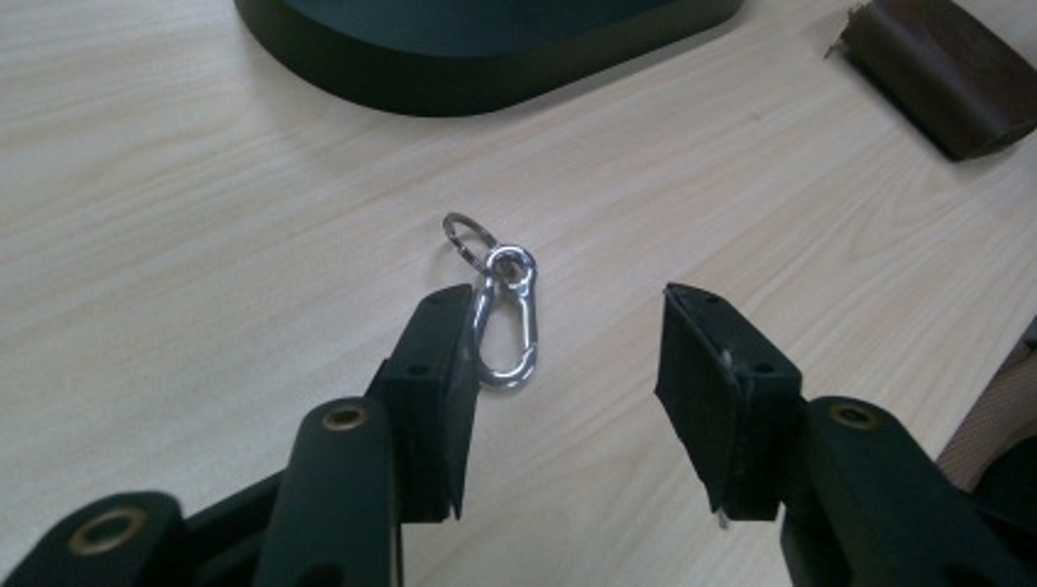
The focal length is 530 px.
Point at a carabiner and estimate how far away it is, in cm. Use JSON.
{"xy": [517, 282], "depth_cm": 17.8}
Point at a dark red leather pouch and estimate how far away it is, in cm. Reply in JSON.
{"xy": [952, 77], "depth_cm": 26.9}
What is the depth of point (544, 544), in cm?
14.9
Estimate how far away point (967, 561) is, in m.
0.049
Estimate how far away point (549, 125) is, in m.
0.222
